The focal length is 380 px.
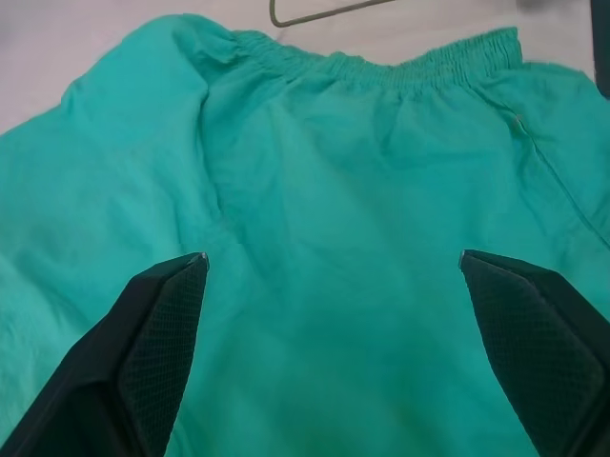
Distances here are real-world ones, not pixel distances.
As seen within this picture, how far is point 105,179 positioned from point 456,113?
227 mm

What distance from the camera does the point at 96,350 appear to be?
61 millimetres

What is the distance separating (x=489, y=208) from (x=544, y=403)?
0.497ft

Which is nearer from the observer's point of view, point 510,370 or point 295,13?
point 510,370

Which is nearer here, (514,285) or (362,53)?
(514,285)

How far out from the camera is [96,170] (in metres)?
0.241

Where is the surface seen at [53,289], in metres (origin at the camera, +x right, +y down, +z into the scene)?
(-0.135, 0.032, 0.200)

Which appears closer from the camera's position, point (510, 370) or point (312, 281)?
point (510, 370)

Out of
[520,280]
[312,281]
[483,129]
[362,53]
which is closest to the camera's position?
[520,280]

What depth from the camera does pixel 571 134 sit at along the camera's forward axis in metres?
0.210

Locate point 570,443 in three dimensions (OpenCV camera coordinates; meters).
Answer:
(0.045, 0.036, 0.063)

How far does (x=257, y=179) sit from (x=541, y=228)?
0.159 meters

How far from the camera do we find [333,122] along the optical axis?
236 millimetres

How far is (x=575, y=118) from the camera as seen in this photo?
213 millimetres

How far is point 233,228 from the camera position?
214 mm

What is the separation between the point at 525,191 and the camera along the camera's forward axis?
20.7 centimetres

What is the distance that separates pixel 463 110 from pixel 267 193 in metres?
0.137

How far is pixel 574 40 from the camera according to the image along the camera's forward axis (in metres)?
0.262

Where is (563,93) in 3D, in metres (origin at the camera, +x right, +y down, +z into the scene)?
(0.155, -0.082, 0.222)

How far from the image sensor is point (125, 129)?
0.836 feet

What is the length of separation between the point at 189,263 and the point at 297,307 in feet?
0.330

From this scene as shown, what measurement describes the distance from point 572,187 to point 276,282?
16.6 centimetres

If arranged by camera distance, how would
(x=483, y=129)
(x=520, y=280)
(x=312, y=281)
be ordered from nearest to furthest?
(x=520, y=280), (x=312, y=281), (x=483, y=129)
